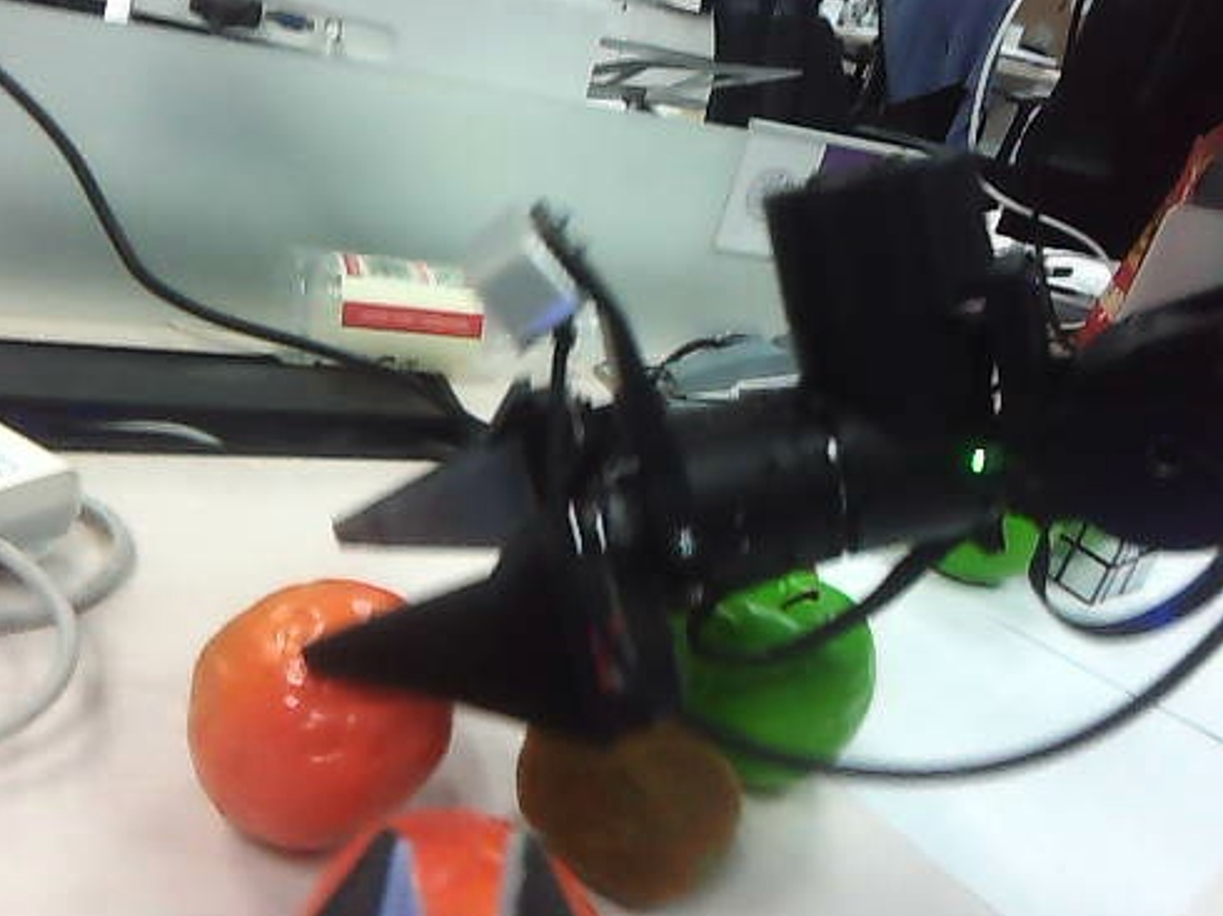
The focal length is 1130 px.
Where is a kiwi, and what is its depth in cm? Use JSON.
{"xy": [637, 817], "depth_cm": 33.3}
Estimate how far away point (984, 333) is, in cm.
31.5
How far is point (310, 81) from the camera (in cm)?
61.1
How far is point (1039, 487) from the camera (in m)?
0.307
